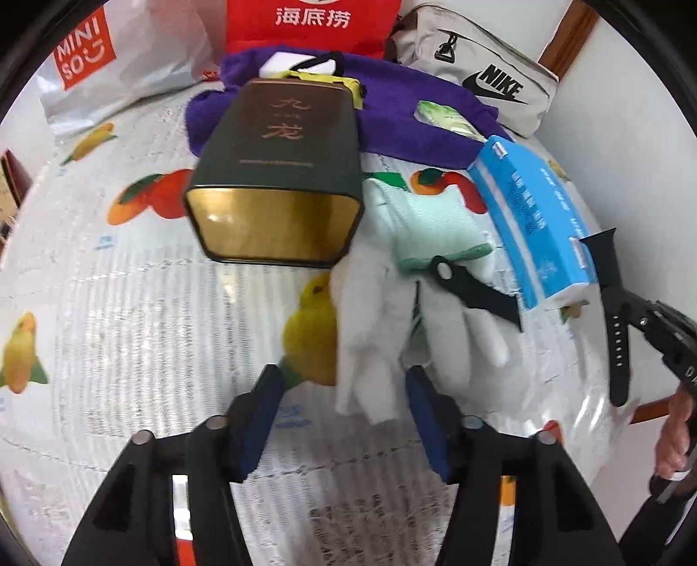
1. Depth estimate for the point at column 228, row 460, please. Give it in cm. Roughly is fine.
It's about 6 cm away.
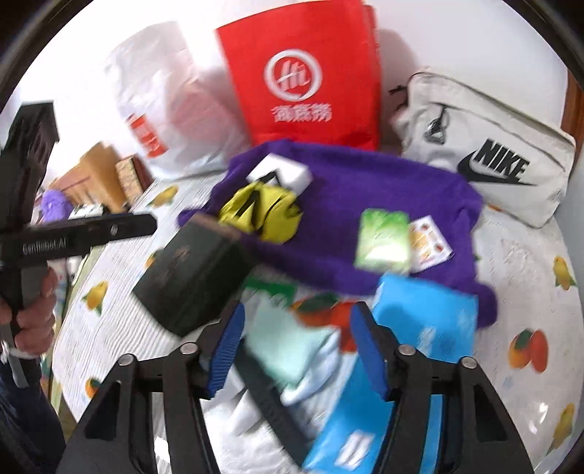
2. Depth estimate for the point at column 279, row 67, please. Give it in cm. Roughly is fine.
It's about 25 cm away.
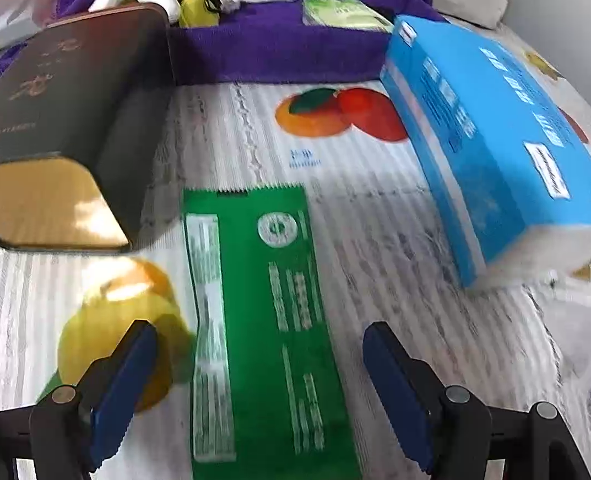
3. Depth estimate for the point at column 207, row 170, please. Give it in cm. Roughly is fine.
It's about 16 cm away.
